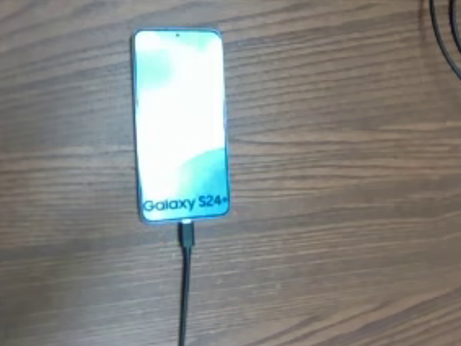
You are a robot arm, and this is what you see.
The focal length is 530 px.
Not the length, the width: how wide is the smartphone? Use inches. Leave out the unit. Answer: 3.0
how long is the smartphone actually, not in the image
Use inches. Leave out the unit. Answer: 6.2
depth from camera for the smartphone
Use inches. Leave out the unit. Answer: 17.6
